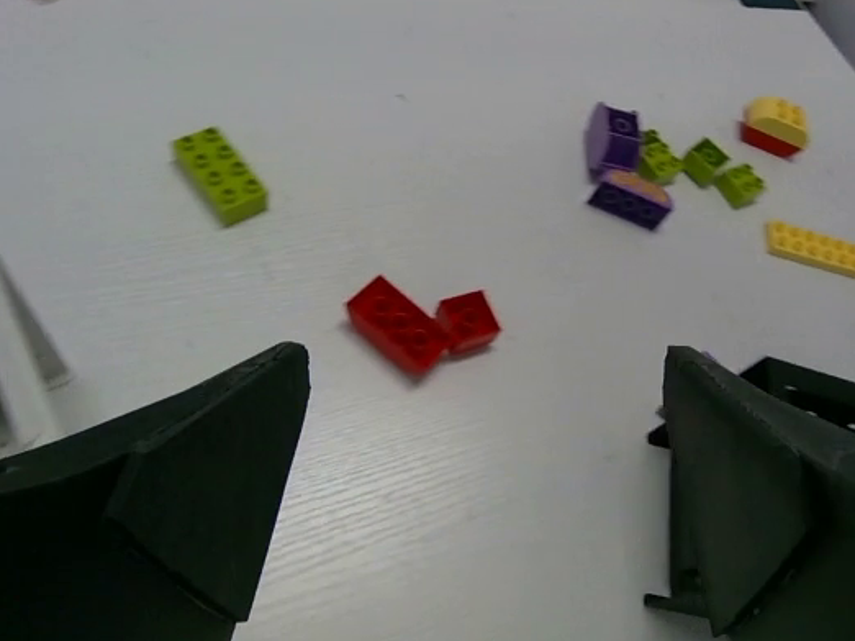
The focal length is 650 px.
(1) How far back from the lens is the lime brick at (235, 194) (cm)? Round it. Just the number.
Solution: 41
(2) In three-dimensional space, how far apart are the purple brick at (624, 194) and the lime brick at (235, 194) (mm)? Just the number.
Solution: 286
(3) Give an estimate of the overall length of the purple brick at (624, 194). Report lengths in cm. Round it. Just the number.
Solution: 6
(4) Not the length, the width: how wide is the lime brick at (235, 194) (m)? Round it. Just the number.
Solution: 0.03
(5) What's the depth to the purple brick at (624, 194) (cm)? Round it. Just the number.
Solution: 51
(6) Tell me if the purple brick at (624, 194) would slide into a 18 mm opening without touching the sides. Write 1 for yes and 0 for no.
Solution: 0
